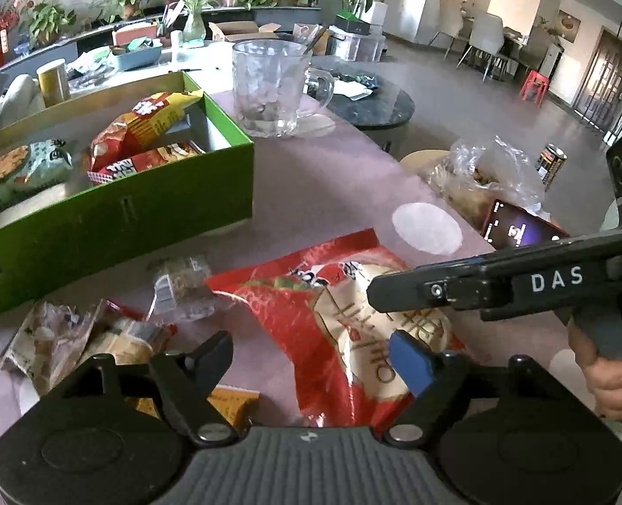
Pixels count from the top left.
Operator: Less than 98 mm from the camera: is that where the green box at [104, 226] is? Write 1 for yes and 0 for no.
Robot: 0
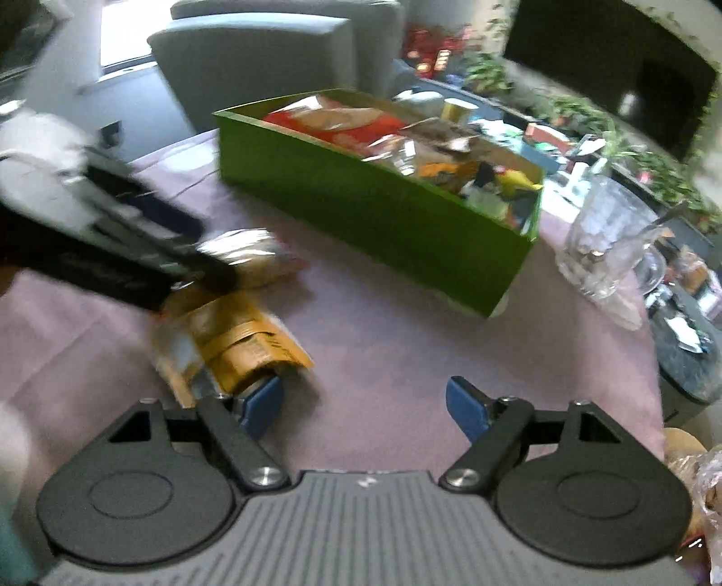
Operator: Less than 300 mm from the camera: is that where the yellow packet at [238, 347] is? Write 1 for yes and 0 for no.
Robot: 1
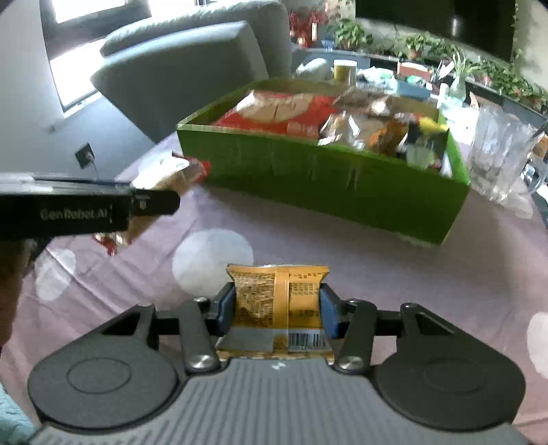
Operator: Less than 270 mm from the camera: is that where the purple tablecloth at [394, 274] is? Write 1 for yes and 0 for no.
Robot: 1
